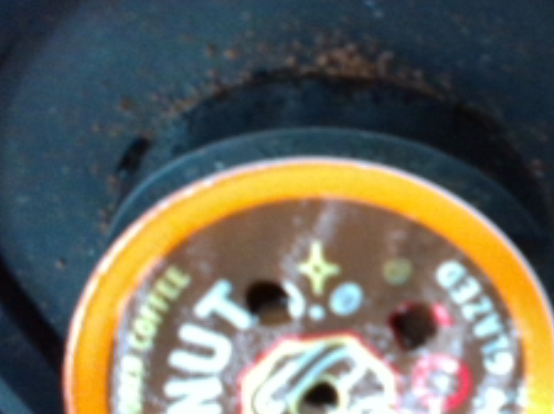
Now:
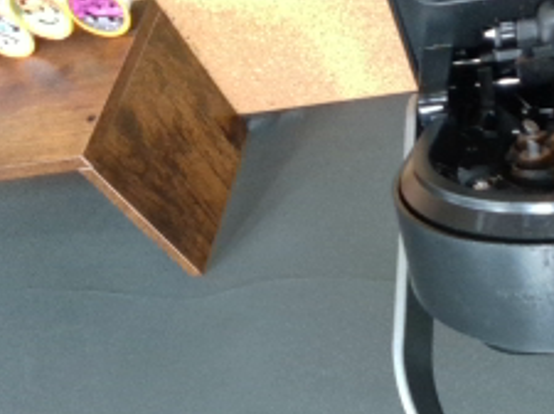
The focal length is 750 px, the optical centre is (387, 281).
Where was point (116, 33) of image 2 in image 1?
out of view
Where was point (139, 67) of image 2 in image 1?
out of view
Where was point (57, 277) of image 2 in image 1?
out of view
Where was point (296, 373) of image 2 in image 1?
out of view
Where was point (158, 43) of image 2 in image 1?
out of view
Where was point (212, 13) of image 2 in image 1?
out of view
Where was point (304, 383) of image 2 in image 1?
out of view
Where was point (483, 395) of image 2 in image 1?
out of view
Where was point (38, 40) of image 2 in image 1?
out of view
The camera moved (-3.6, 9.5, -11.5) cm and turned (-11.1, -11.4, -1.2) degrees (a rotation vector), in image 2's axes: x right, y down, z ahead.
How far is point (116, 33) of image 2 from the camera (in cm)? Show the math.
Same point in image 1: out of view, so can't triangulate
Estimated depth ≈ 60.5 cm
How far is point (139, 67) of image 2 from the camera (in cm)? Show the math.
Same point in image 1: out of view, so can't triangulate
Estimated depth ≈ 60.3 cm
